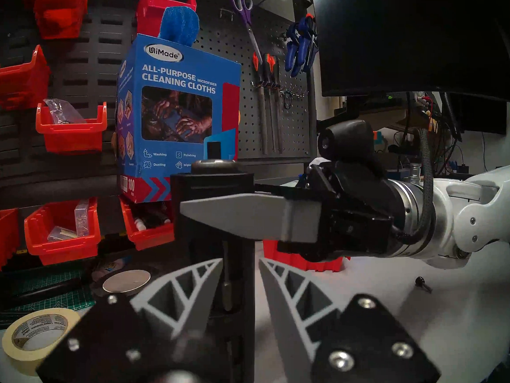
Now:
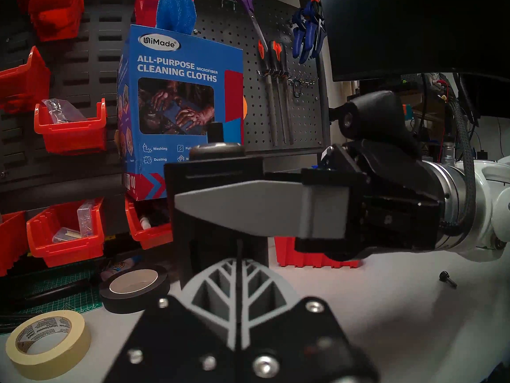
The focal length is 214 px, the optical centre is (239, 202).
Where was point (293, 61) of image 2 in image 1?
[285, 73]
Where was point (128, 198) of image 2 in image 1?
[123, 199]
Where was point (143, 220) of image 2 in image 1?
[138, 221]
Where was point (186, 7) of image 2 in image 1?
[190, 19]
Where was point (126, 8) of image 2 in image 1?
[127, 12]
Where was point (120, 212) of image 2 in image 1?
[112, 213]
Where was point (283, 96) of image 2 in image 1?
[274, 107]
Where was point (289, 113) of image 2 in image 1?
[279, 124]
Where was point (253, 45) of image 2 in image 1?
[248, 56]
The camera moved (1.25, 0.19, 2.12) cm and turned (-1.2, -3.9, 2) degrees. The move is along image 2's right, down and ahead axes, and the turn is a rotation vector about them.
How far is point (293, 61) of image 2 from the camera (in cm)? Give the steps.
Same point in image 1: (285, 73)
Lens distortion: too large to triangulate
Depth ≈ 64.8 cm
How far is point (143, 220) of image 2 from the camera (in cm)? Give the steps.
Same point in image 1: (138, 221)
Lens distortion: small
Corrected for the turn = (138, 221) rotated by (1.2, 3.9, -2) degrees = (156, 219)
Parallax in x = 156 − 143 = 13 px
Pixels from centre = 156 − 239 = -83 px
Depth = (focal length × move right − pixels from centre × move ahead) / parallax = (214 × 1.25 − (-83) × 2.12) / 13 = (267.5 − (-175.96)) / 13 = 443.46 / 13 = 34.1 cm
